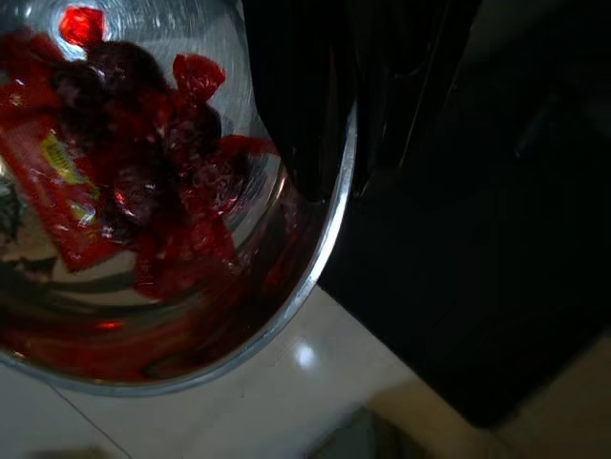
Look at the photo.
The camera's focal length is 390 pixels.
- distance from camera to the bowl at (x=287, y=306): 105 millimetres.
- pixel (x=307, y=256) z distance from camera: 106 millimetres.
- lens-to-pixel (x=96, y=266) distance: 157 millimetres.
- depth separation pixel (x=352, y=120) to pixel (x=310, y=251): 26 millimetres.
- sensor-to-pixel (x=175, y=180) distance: 155 millimetres.
